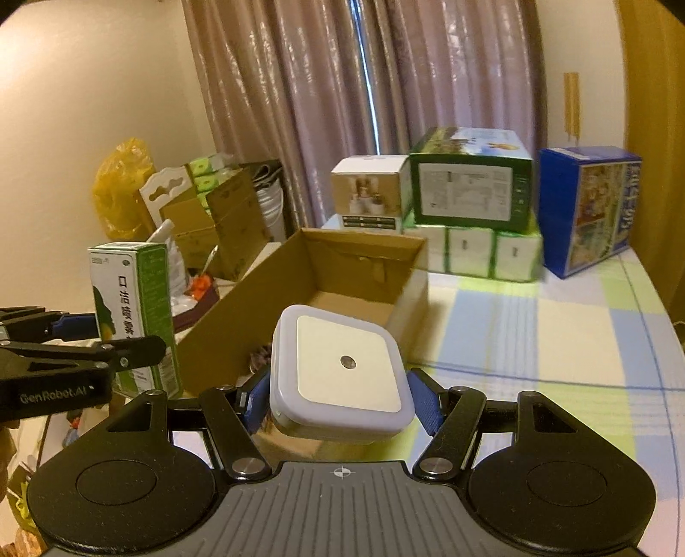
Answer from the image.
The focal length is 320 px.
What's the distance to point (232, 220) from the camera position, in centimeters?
I'd estimate 126.3 centimeters.
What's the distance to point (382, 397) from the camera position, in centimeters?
Looks like 11.6 centimeters.
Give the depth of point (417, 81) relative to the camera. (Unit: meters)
Estimated at 1.185 meters.
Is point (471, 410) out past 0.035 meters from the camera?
yes
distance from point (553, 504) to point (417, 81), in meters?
approx 1.557 meters
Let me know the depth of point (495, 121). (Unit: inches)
47.2 inches or so.
